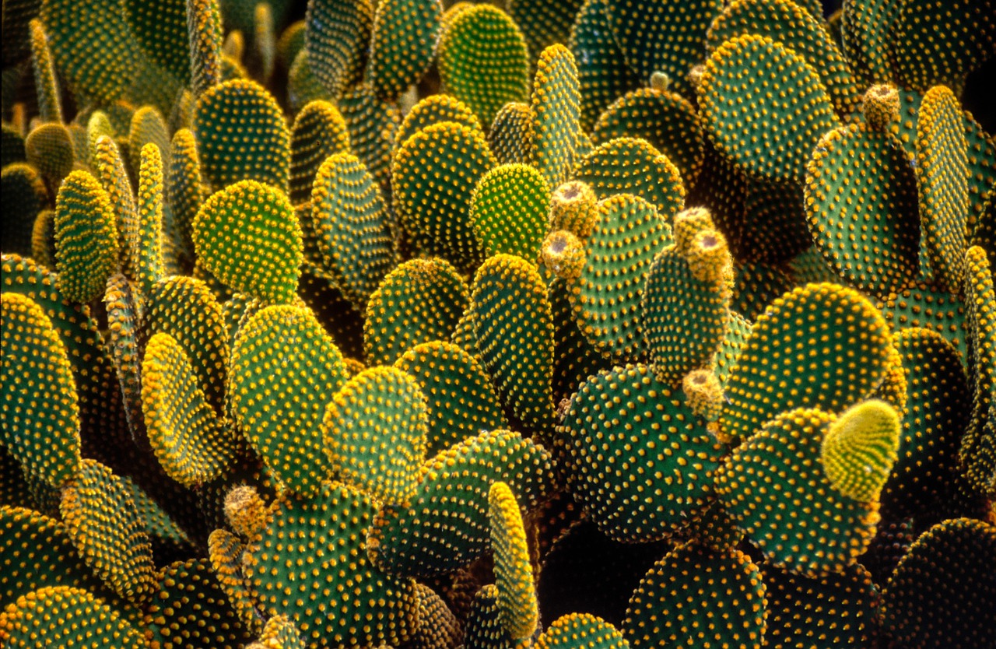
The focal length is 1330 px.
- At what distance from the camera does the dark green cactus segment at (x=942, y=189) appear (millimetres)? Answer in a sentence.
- Seen from the camera, the dark green cactus segment at (x=942, y=189) lies at a depth of 825 mm.
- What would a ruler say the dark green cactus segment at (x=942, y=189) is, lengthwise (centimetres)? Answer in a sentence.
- The physical length of the dark green cactus segment at (x=942, y=189) comes to roughly 12.5 cm.
